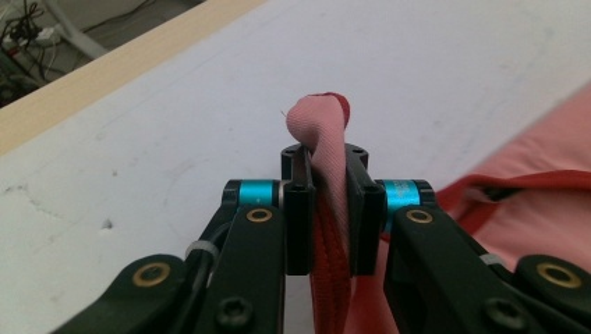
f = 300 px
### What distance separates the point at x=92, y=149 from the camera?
about 7.2 inches

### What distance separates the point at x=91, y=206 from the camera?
about 6.4 inches

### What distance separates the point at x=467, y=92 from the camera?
about 7.7 inches

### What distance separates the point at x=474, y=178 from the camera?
about 6.1 inches

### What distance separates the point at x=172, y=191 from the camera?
about 6.5 inches

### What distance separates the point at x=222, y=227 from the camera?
about 3.1 inches

